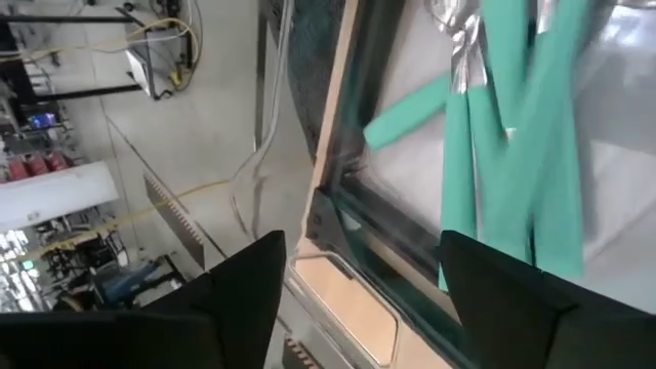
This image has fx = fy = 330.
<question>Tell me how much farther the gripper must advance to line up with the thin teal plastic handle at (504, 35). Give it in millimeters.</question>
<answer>68 millimeters</answer>
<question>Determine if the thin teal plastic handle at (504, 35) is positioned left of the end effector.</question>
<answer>No</answer>
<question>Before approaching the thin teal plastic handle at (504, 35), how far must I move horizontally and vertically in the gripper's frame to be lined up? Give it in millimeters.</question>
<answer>Right: 69 millimeters / up: 69 millimeters</answer>
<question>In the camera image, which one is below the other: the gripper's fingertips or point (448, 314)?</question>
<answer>Point (448, 314)</answer>
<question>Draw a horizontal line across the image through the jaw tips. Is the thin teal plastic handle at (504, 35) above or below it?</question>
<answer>Above</answer>
